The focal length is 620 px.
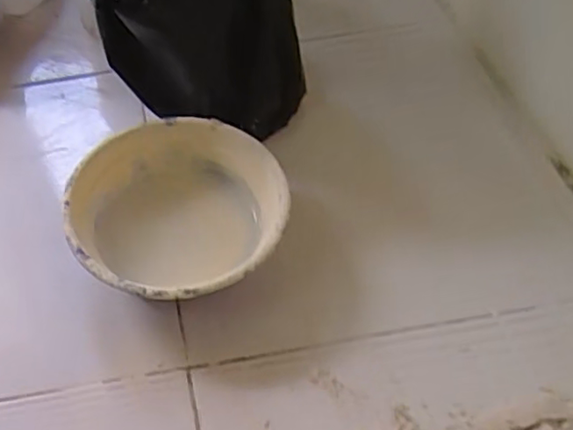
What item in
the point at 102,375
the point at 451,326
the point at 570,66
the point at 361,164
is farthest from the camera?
the point at 570,66

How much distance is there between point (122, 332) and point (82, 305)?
0.05 meters

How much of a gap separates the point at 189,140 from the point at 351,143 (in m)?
0.19

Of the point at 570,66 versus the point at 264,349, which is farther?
the point at 570,66

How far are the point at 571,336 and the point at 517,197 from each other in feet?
0.48

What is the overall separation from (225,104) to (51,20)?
0.34m

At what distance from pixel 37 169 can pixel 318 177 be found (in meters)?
0.31

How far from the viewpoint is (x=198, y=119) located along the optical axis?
0.61 meters

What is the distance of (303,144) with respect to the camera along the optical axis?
27.61 inches

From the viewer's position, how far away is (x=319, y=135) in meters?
0.71

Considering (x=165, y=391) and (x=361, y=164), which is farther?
(x=361, y=164)

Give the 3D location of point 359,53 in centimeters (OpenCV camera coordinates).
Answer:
(8.4, -20.1, 79.3)

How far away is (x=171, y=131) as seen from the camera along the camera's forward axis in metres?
0.61

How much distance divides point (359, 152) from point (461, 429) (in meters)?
0.30

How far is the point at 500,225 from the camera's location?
63.8cm

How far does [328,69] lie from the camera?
2.522 feet

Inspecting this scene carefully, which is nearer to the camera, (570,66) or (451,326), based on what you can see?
(451,326)

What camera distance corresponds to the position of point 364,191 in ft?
2.13

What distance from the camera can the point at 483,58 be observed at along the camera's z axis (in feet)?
2.53

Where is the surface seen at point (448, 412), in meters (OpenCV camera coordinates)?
(0.121, 0.154, 0.519)

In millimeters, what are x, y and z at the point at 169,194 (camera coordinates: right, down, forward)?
(-119, -21, 610)

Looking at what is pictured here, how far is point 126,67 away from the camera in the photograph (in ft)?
2.06

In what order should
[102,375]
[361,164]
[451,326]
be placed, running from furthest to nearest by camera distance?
[361,164]
[451,326]
[102,375]
